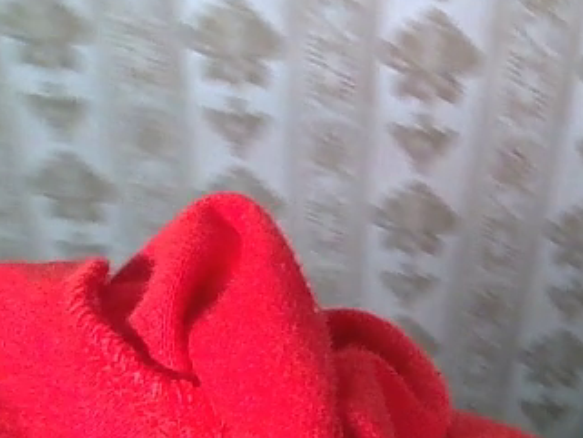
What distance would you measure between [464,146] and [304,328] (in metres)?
0.467

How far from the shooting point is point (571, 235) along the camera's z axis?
21.49 inches

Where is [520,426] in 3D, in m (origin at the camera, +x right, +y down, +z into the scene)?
(0.220, 0.200, 0.665)

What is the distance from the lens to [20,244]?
2.130ft

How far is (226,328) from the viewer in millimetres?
81

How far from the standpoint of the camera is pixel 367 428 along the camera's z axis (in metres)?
0.074

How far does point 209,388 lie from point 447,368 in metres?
0.592

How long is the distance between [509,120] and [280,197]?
19.0cm

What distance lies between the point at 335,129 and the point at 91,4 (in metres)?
0.194

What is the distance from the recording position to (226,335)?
3.19 inches

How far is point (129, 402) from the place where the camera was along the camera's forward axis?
0.084 meters

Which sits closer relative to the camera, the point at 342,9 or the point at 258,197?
the point at 342,9

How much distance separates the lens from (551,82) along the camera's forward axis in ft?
1.589

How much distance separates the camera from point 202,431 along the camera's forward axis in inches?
3.21

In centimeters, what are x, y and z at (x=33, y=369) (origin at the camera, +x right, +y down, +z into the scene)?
(-3.1, 1.8, 9.1)

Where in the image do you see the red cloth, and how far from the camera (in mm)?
(158,388), 83 mm

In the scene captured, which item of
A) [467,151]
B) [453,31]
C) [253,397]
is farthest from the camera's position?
[467,151]

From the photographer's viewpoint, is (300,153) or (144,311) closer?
(144,311)
